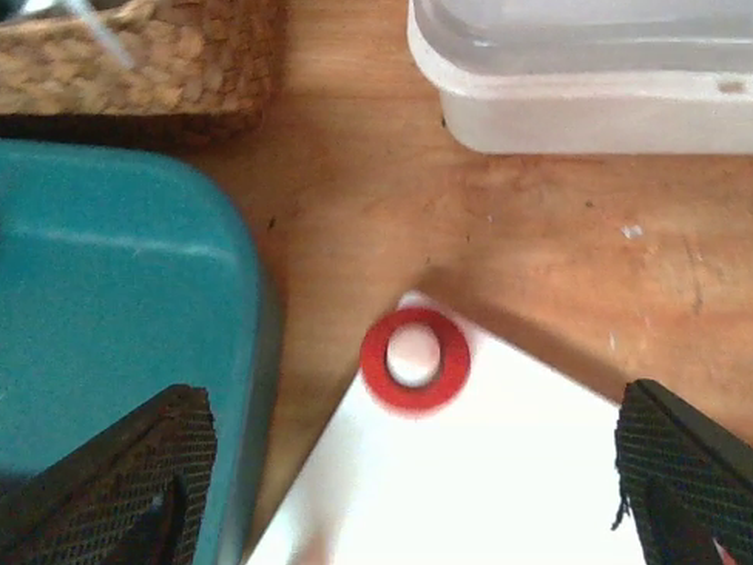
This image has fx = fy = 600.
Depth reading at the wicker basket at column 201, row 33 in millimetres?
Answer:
193mm.
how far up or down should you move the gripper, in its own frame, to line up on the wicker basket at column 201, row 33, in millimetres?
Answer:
Up by 35mm.
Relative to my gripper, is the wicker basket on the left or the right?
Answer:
Left.
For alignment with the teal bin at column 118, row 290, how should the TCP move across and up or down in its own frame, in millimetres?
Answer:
Left by 121mm, down by 67mm.
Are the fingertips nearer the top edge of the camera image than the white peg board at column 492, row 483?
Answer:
Yes.
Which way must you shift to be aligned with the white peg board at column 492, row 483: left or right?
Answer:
Right.
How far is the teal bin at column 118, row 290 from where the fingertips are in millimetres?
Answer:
186mm.
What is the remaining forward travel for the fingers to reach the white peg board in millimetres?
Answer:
64mm.
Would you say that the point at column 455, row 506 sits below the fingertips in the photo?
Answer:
Yes.
